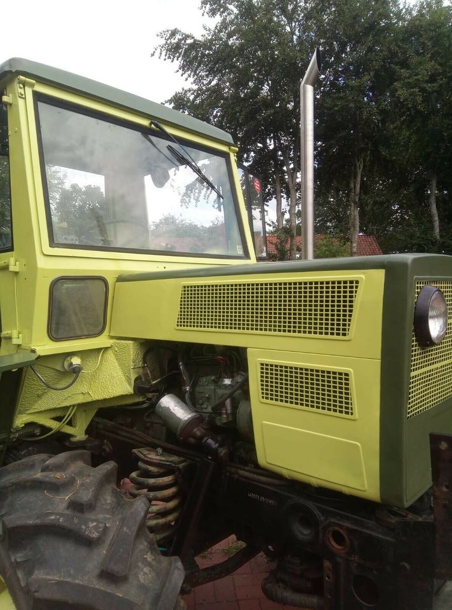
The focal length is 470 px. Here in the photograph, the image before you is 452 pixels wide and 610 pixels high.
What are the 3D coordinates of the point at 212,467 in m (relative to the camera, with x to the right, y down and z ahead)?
(-0.06, 0.75, 2.16)

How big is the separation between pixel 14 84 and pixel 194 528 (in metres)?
2.28

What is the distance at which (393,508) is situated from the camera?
1.71 m

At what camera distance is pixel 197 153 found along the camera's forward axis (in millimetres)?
3049

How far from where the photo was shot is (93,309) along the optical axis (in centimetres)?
248

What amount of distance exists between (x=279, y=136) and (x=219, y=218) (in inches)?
541

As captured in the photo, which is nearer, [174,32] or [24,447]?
[24,447]

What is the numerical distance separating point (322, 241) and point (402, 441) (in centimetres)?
2164

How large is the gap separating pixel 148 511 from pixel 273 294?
1065 millimetres

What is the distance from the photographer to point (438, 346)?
1808 millimetres

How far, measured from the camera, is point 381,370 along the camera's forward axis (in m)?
1.60

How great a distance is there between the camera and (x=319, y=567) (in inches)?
77.3

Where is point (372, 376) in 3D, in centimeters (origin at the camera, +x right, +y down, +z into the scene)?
(51, 25, 162)

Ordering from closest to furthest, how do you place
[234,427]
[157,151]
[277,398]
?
[277,398]
[234,427]
[157,151]

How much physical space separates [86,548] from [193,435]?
0.73 meters

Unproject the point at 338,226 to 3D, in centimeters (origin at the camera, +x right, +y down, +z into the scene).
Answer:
(680, -473, 2814)

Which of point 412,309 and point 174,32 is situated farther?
point 174,32

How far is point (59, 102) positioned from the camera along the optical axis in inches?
94.2

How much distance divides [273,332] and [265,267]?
0.90 ft

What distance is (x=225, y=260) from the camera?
124 inches

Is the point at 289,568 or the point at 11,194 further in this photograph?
the point at 11,194

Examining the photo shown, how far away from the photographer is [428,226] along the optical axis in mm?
19812

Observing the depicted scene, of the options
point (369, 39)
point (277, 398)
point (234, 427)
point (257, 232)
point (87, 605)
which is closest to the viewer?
point (87, 605)
